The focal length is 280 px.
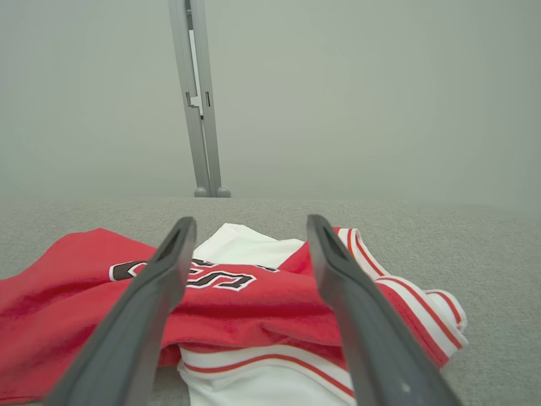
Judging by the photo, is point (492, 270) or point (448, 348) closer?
point (448, 348)

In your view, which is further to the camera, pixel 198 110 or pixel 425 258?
pixel 198 110

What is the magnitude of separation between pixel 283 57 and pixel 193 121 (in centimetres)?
27.2

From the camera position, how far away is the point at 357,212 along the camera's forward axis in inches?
16.40

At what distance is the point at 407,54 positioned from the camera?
0.637 metres

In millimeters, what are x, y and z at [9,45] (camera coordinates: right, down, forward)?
(-667, -408, 620)

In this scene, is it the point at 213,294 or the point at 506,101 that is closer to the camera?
the point at 213,294

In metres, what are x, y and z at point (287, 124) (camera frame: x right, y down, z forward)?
(0.044, -0.198, 0.713)

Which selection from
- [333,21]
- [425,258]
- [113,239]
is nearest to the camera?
[113,239]

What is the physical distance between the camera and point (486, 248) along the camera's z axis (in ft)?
1.121

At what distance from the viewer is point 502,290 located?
280 millimetres

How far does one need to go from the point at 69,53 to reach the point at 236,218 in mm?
652

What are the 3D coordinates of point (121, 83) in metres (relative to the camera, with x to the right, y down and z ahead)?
(-0.379, -0.307, 0.668)

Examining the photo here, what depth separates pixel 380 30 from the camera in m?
0.616

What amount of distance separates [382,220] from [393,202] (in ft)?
0.253

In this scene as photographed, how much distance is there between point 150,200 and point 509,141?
845mm

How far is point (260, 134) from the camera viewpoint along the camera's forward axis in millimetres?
726

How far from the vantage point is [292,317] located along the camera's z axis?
0.593 feet

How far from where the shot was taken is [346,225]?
1.246 feet

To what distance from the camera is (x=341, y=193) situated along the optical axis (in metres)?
0.800

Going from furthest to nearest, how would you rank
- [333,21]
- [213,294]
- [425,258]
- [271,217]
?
[333,21], [271,217], [425,258], [213,294]

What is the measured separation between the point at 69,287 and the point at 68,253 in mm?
61

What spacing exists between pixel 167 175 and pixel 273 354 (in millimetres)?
689
